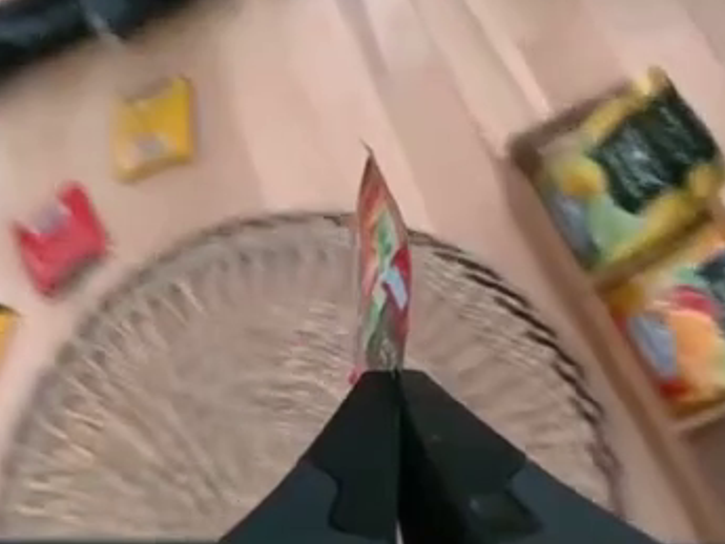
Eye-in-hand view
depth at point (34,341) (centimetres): 46.4
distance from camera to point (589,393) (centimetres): 35.8
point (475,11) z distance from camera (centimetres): 47.7
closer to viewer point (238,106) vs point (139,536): point (139,536)
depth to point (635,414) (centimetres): 34.7
